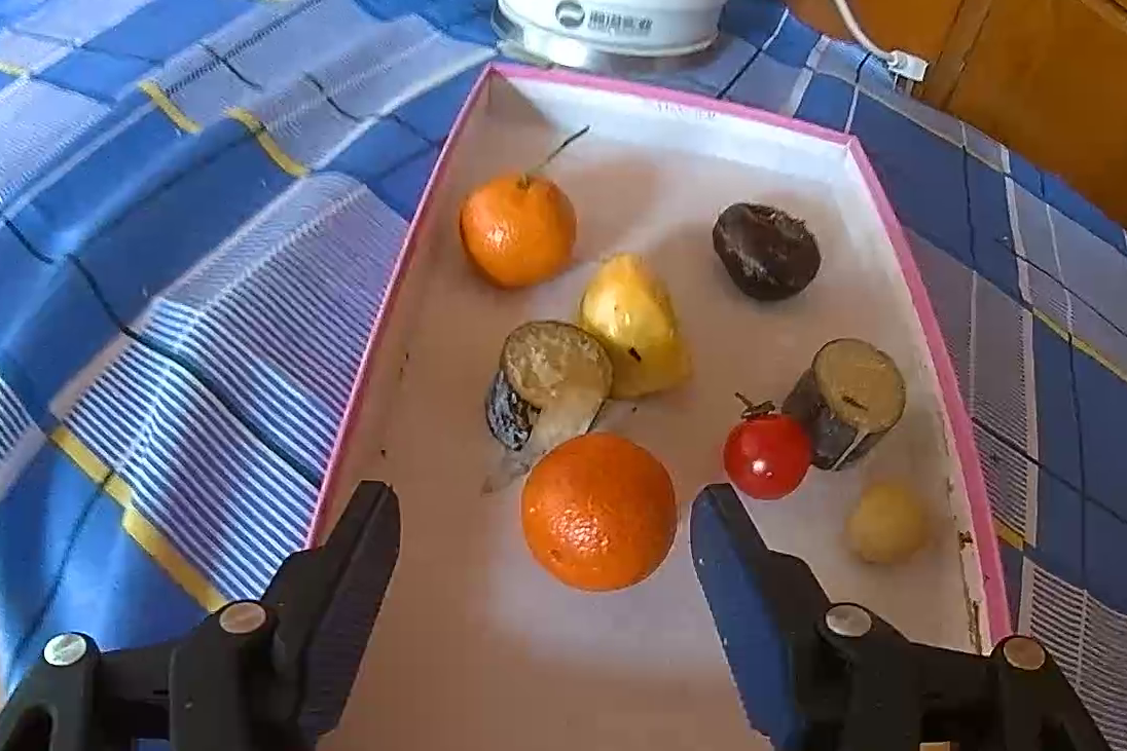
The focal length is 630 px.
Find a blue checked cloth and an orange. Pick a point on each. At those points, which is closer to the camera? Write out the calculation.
Blue checked cloth: pixel (116, 398), depth ≈ 18.0 cm
Orange: pixel (596, 503), depth ≈ 13.8 cm
Compare the depths: 13.8 < 18.0
Closer to the camera: orange
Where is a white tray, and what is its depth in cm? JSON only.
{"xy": [528, 731], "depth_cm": 13.4}
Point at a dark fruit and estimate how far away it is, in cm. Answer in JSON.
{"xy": [767, 249], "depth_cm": 22.5}
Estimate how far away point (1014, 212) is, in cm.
33.4
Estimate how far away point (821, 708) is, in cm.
6.1
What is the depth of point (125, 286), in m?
0.202
